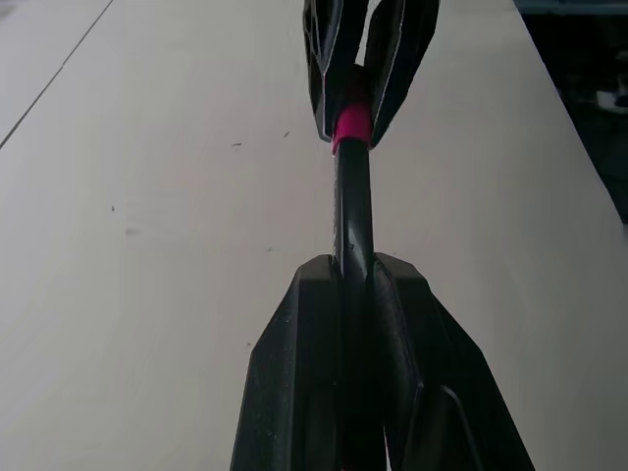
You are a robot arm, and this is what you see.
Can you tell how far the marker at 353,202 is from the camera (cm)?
About 9.6 cm.
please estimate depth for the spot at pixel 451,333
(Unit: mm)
I'd estimate 65 mm.
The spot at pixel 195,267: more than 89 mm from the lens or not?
Yep
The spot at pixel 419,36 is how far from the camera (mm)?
105 mm, roughly.
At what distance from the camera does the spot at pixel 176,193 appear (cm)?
It's 22.1 cm away.
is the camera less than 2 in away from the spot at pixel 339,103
Nope
